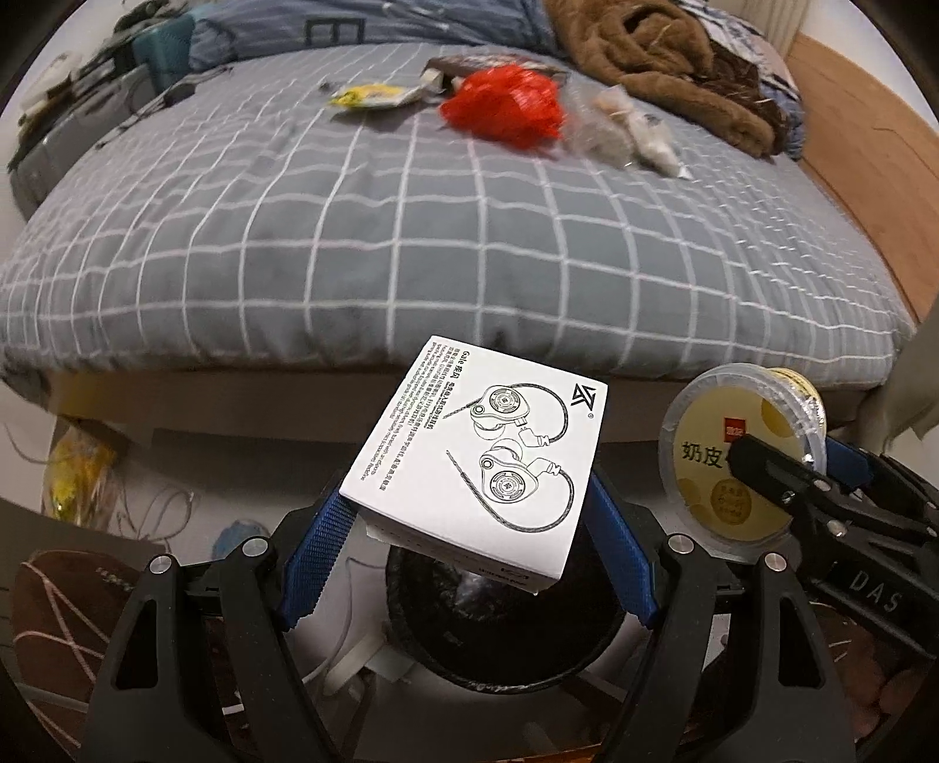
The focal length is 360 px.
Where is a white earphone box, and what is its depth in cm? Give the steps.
Location: (482, 452)
Edge pixels: (377, 423), (585, 493)
Apparent size = √((585 − 377)² + (493 − 423)²) = 219 px
True size ≈ 6.8 cm
Depth = focal length × true size ÷ apparent size = 360 × 6.8 ÷ 219 = 11.2 cm
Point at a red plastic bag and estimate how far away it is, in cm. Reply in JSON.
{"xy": [505, 106], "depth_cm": 22.2}
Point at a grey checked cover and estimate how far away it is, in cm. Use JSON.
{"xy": [411, 235], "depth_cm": 19.0}
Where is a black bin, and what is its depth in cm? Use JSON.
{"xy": [499, 646], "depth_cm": 38.9}
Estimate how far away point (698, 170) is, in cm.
32.0
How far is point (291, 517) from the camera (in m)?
0.085
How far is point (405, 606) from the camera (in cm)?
32.8
